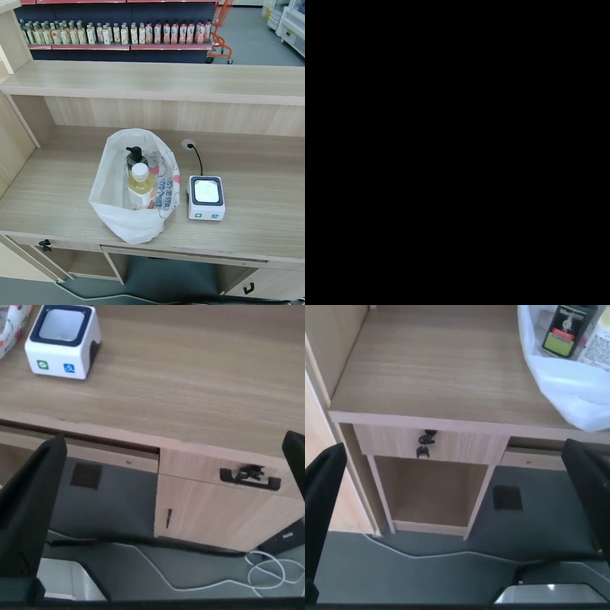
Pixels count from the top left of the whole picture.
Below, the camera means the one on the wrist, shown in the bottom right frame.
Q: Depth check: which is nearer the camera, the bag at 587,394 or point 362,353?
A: Of the bag at 587,394 and point 362,353, the one in front from the camera's view is the bag at 587,394.
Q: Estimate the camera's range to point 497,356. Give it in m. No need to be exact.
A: Point 497,356 is at a depth of 0.58 m.
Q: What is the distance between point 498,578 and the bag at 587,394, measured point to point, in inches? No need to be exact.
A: The distance of point 498,578 from the bag at 587,394 is about 31 in.
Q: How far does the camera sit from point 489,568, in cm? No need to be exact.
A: Point 489,568 lies at roughly 104 cm from the camera.
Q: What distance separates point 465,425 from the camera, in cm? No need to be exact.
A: The camera sees point 465,425 at a depth of 48 cm.
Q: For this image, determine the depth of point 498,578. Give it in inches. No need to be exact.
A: Measured from the camera, point 498,578 is 40 in away.
